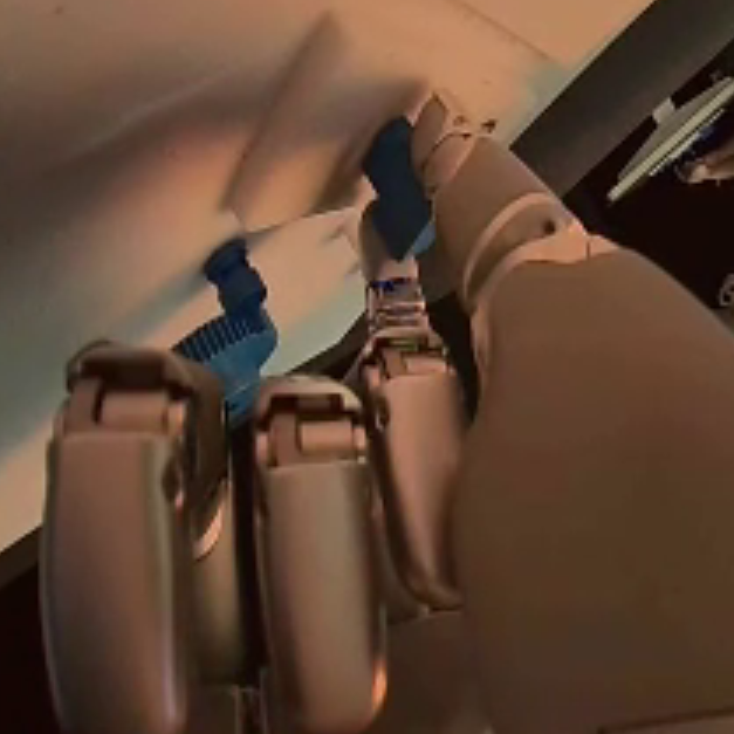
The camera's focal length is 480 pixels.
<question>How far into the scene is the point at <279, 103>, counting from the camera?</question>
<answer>Roughly 10.0 cm.</answer>
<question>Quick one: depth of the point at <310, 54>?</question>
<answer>Roughly 9.3 cm.</answer>
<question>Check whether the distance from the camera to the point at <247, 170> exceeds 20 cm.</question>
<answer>No.</answer>
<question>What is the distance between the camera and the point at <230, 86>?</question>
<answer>Roughly 8.8 cm.</answer>
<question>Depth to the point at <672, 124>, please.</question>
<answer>Roughly 119.5 cm.</answer>
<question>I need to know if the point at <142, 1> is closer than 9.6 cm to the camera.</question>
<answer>Yes.</answer>
